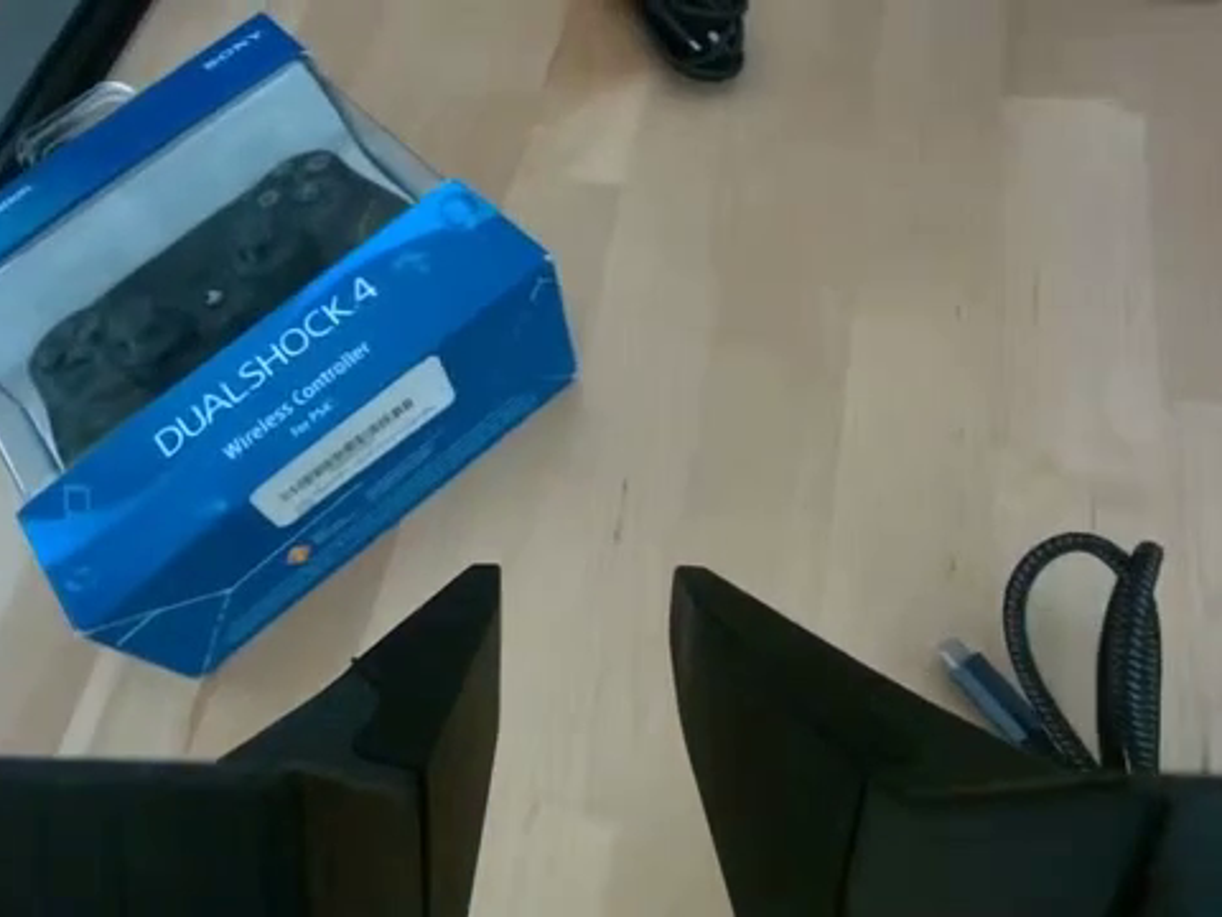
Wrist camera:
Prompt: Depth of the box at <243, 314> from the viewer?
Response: 11 inches

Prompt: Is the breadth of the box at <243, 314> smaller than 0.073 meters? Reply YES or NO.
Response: NO

